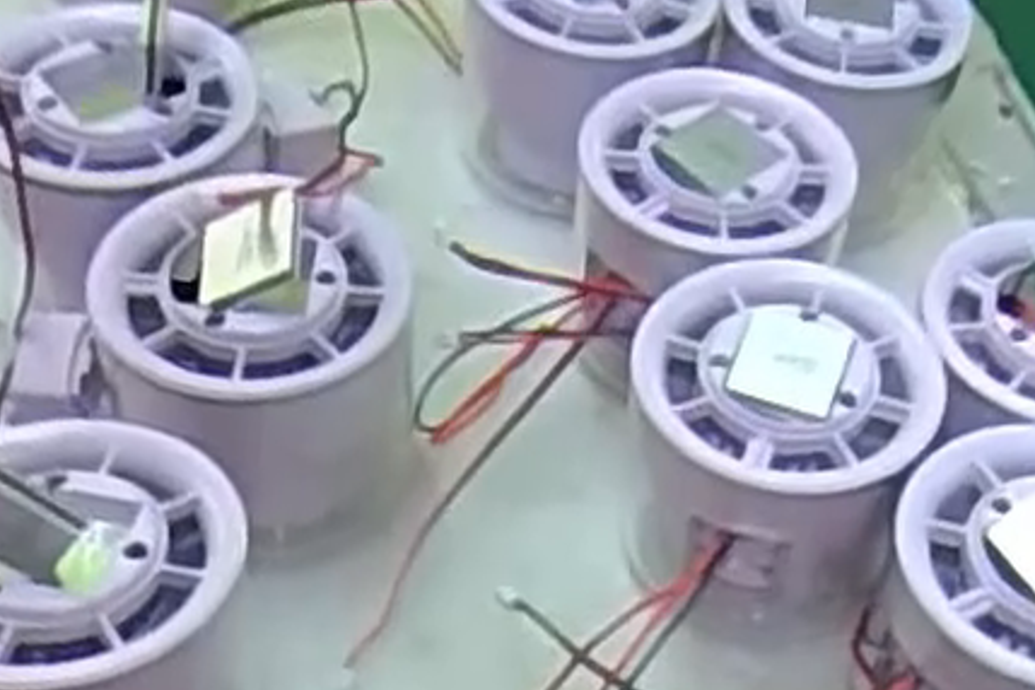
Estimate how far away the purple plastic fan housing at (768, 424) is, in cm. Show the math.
Endpoints: (786, 258), (786, 634)
Physical span ≈ 7.4 cm
Span in the image = 634 - 258 = 376 px
Focal length ≈ 1730 px
Depth = focal length × physical span / span in the image = 1730 × 7.4 / 376 = 34.0 cm
